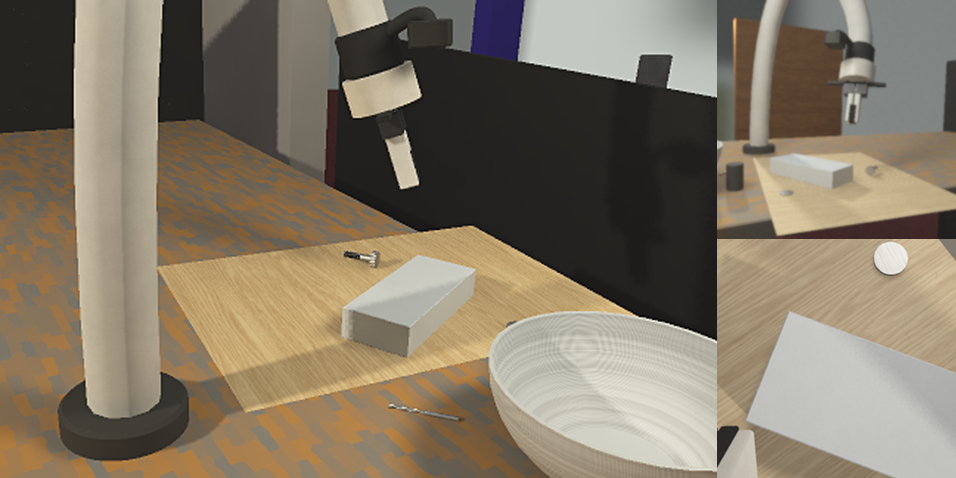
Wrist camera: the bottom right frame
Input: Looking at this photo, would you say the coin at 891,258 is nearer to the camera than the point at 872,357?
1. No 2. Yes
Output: 1.
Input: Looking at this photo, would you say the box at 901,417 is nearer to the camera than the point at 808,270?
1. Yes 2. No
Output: 1.
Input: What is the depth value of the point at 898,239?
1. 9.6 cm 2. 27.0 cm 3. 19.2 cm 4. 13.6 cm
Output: 2.
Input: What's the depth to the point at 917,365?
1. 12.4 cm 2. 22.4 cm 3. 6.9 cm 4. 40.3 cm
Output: 2.
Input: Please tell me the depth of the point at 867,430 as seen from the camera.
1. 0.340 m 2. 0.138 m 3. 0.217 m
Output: 3.
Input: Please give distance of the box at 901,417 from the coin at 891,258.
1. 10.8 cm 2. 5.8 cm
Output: 1.
